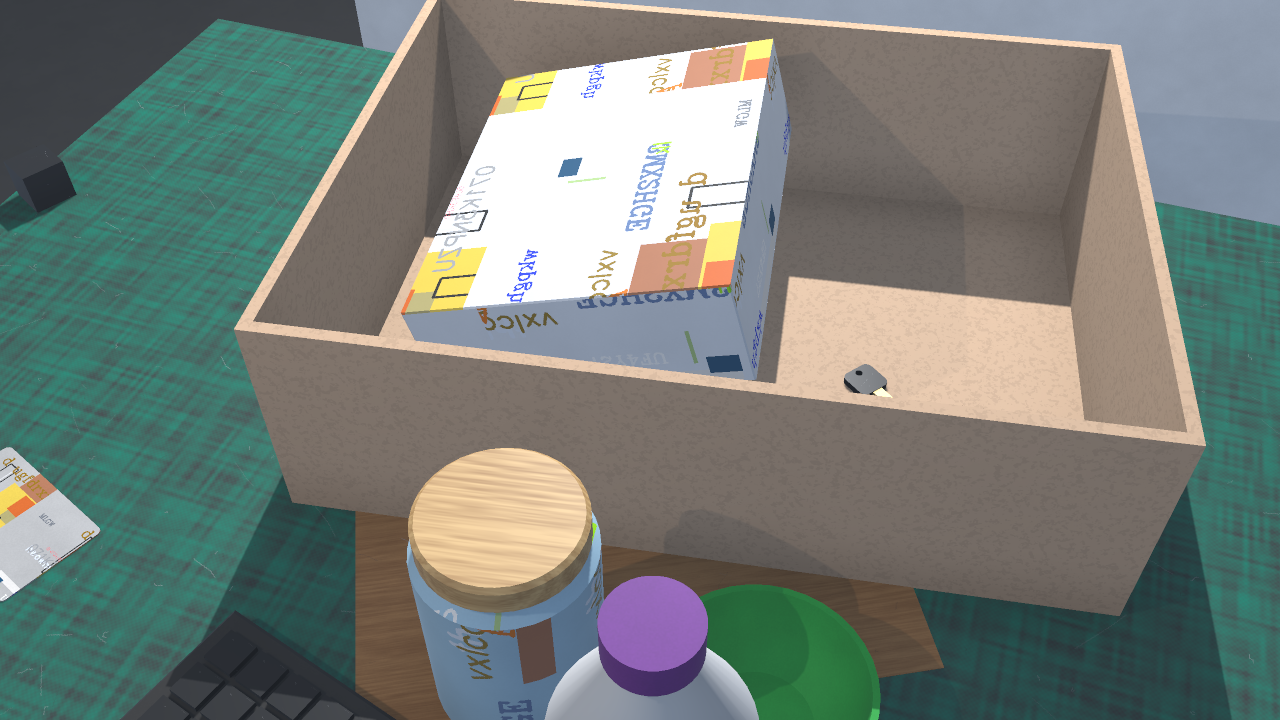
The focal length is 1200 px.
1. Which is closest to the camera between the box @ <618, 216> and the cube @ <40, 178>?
box
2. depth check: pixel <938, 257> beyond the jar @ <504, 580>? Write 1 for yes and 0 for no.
1
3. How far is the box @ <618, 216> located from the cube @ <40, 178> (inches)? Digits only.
15.9
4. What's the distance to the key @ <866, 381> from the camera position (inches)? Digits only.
25.5
